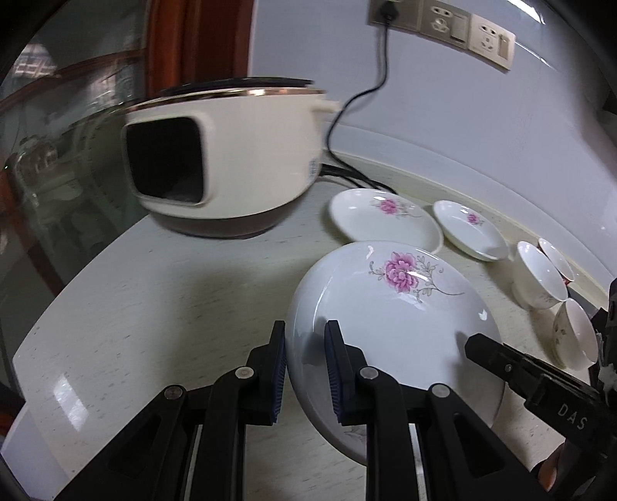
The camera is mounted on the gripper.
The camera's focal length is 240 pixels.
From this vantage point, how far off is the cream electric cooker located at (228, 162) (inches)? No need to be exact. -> The cream electric cooker located at (228, 162) sits about 7 inches away.
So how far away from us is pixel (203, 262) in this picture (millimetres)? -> Looks like 236 millimetres.
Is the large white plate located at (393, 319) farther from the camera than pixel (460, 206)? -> No
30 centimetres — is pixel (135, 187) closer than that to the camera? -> Yes
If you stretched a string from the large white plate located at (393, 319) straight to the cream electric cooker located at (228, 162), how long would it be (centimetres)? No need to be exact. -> 18 centimetres or so.
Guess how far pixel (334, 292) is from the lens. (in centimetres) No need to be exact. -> 14 centimetres, roughly.
